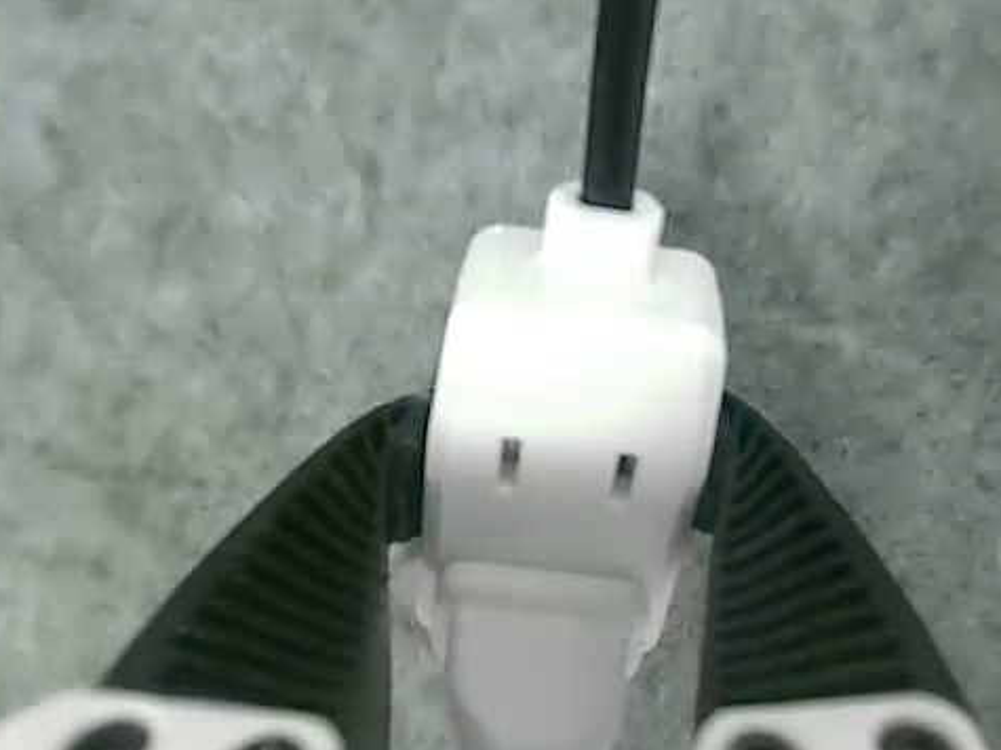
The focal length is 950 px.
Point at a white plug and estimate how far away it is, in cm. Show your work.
Pixel: (534, 466)
Opposite edges: (426, 459), (695, 503)
Size in pixels = √((695 − 426)² + (503 − 459)²) = 273 px
Physical size ≈ 3.2 cm
Depth = focal length × physical size ÷ size in pixels = 950 × 3.2 ÷ 273 = 11.1 cm
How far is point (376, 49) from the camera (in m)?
0.124
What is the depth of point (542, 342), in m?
0.107
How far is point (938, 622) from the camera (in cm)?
14.2
